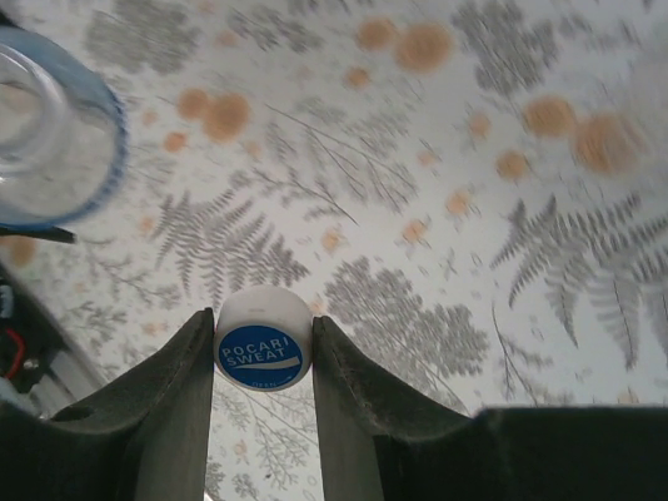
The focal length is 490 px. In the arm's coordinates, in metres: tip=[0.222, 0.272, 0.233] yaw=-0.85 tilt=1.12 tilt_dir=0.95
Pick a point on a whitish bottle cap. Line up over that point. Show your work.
Whitish bottle cap: pixel (263, 332)
Spot straight below the gripper: (264, 324)
Gap right in the picture ≈ 0.005 m
Gap up in the picture ≈ -0.003 m
Picture right, in the arm's axes = (cos(yaw), sin(yaw)) = (cos(-0.85), sin(-0.85)) = (0.660, -0.751)
Picture up, in the arm's axes = (-sin(yaw), cos(yaw)) = (0.751, 0.660)
Move = gap right × picture right + gap up × picture up = 0.005 × (0.660, -0.751) + (-0.003) × (0.751, 0.660) = (0.001, -0.006) m
Target = tip + move = (0.222, 0.272) + (0.001, -0.006) = (0.223, 0.266) m
Length of the move = √(0.001² + (-0.006)²) = 0.006 m
Lined up to begin with (within 0.02 m)? 0.006 < 0.02, so yes
